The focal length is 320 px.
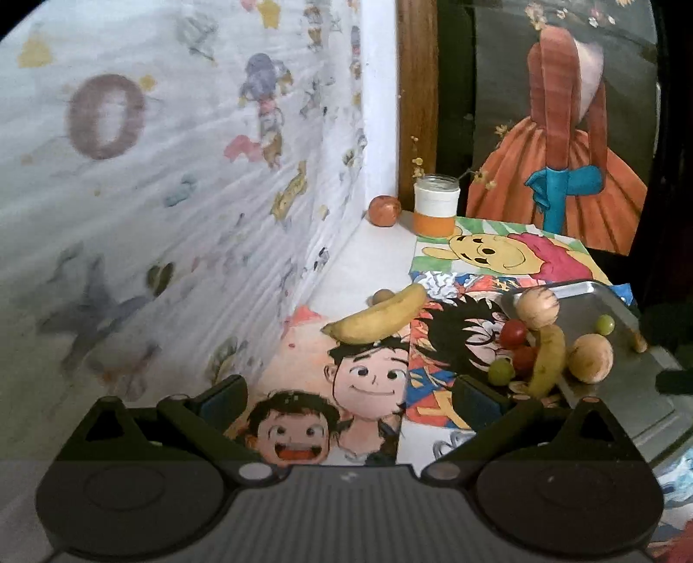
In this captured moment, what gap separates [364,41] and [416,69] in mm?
120

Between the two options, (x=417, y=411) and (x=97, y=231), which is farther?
(x=417, y=411)

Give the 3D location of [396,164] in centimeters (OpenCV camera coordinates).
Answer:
(9.7, -27.9, 61.4)

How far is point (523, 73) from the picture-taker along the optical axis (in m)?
0.578

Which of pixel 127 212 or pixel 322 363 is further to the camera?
pixel 322 363

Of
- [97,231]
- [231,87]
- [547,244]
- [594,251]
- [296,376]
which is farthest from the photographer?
[594,251]

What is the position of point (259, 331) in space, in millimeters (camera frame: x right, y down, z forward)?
(-68, 24, 233)

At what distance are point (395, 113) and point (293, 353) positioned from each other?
0.509 m

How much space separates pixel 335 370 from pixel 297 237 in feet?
0.423

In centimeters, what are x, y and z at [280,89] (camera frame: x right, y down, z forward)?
(-4.9, -15.1, 19.0)

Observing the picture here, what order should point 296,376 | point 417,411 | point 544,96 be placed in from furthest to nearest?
point 544,96 → point 296,376 → point 417,411

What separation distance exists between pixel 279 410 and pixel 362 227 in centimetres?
42.6

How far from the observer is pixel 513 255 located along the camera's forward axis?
51.4 centimetres

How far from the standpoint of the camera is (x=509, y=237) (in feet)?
1.853

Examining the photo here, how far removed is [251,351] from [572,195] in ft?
3.017

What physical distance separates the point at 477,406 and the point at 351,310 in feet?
0.923

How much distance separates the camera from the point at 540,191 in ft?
2.429

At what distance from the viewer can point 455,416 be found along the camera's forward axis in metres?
0.248

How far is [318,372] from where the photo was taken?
0.983 ft

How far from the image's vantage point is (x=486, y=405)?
102 millimetres

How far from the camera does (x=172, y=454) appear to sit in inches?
2.37

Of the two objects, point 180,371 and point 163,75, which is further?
point 180,371

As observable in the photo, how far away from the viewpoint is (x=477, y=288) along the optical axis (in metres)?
0.419
